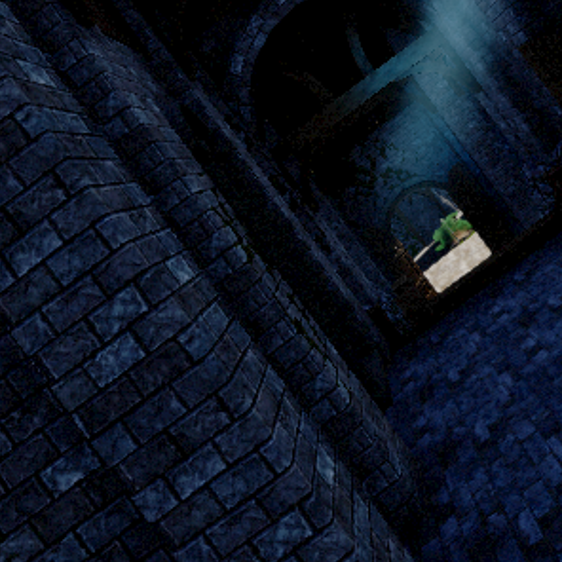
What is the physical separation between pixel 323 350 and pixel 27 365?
2.73 meters

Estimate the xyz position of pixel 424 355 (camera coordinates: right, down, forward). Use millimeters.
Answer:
(2028, 967, 8716)

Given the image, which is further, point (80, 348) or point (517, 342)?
point (517, 342)

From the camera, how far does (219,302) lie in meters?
4.09

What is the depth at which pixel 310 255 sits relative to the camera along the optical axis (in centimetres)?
908

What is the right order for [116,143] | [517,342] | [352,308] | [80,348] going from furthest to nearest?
[352,308], [517,342], [116,143], [80,348]

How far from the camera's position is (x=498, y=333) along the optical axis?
7.62 meters

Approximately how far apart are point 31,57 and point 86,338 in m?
1.79

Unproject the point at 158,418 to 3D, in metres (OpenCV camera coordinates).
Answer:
(-0.64, 0.69, 3.55)

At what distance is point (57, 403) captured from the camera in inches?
154

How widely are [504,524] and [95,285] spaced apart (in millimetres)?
3472

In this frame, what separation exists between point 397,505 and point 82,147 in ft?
12.9

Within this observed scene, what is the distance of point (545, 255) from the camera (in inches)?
340

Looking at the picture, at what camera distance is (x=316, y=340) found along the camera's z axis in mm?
5812

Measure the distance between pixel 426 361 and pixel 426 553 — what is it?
353 centimetres

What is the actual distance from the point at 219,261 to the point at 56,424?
6.12 feet

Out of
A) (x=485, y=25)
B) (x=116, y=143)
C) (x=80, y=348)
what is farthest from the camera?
(x=485, y=25)

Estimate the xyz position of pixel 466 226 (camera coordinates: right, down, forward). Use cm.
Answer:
(889, -271, 2845)

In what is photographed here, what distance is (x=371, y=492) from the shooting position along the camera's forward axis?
555 cm

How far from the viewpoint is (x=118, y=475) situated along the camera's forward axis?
3.66 m

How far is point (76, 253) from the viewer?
3.41 meters

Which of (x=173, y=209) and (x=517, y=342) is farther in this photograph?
(x=517, y=342)
